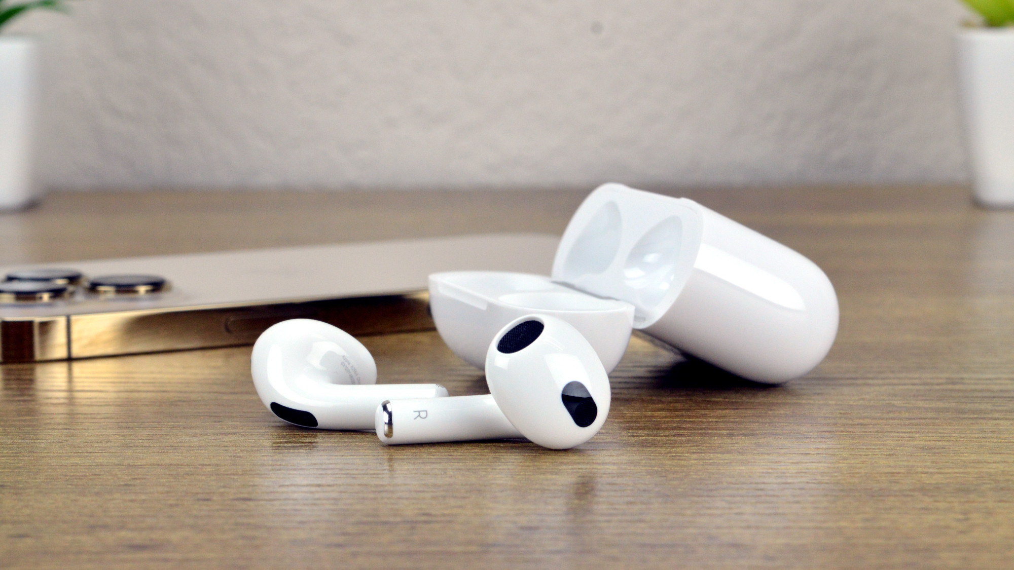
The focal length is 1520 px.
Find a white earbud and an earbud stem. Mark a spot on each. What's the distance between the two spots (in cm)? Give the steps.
White earbud: pixel (519, 391), depth ≈ 18.8 cm
Earbud stem: pixel (442, 420), depth ≈ 19.6 cm
Offset across the image ≈ 1.1 cm
Depth offset = 19.6 − 18.8 = 0.8 cm
Total distance = √(offset across the image² + depth offset²) = √(1.1² + 0.8²) = 1.4 cm
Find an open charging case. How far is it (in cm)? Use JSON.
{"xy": [657, 290], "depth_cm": 22.0}
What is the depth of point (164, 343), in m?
0.247
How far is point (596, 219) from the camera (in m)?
0.240
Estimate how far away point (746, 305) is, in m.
0.214
